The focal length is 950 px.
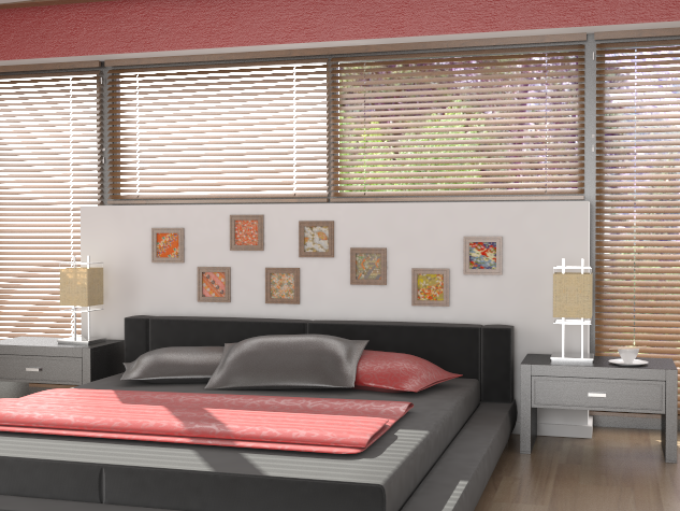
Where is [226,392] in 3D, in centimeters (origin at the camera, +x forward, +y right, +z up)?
(439, -52, -63)

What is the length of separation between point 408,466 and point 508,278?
6.67 ft

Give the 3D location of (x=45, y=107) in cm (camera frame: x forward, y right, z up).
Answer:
(599, -186, 93)

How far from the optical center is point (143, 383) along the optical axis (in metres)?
4.64

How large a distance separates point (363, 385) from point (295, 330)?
2.58ft

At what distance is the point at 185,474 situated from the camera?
2.95 m

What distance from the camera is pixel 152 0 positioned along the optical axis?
5.56 metres

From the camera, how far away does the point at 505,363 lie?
4770 mm

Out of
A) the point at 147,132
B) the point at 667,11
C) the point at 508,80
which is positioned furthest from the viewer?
the point at 147,132

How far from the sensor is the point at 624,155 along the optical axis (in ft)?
16.6

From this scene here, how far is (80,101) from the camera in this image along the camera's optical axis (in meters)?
5.91

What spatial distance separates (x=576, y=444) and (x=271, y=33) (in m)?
2.76

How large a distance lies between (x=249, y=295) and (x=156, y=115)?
1306mm

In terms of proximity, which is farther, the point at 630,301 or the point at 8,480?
the point at 630,301

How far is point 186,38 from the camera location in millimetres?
5512

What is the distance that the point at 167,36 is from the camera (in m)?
5.54

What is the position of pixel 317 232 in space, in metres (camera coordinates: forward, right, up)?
(5.22, -0.12, 0.12)

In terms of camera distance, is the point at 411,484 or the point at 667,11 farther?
the point at 667,11

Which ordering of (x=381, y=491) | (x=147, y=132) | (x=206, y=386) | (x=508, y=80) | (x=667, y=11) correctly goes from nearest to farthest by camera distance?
(x=381, y=491) → (x=206, y=386) → (x=667, y=11) → (x=508, y=80) → (x=147, y=132)

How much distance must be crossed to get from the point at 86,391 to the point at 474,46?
277cm

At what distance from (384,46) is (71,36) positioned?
1903 millimetres

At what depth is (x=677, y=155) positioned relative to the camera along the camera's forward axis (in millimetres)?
4970

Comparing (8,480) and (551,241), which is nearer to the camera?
(8,480)
